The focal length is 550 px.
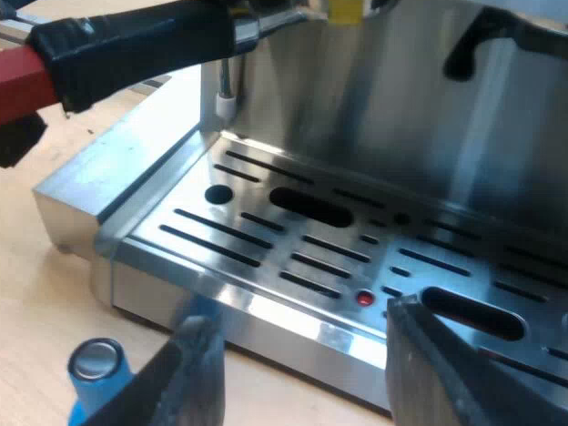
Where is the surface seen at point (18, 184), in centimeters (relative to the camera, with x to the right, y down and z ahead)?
(-20.1, -2.2, 42.9)

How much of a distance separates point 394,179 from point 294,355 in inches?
5.17

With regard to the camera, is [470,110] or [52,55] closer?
[52,55]

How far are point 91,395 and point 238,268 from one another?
97 mm

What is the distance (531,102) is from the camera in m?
0.290

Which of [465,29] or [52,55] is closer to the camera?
[52,55]

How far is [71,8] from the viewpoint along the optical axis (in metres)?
0.637

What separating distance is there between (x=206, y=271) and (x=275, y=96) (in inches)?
4.83

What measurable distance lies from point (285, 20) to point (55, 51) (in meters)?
0.114

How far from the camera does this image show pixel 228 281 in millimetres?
302

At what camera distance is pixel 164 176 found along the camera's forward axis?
36.5 centimetres

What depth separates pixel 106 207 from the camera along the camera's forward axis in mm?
345

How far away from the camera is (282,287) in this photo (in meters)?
0.300

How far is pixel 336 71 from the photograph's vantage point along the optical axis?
326 mm

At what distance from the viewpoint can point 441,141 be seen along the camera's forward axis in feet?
1.066

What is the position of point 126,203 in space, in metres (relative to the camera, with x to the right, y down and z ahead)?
(-0.097, -0.006, 0.347)

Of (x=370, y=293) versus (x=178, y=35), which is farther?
(x=370, y=293)
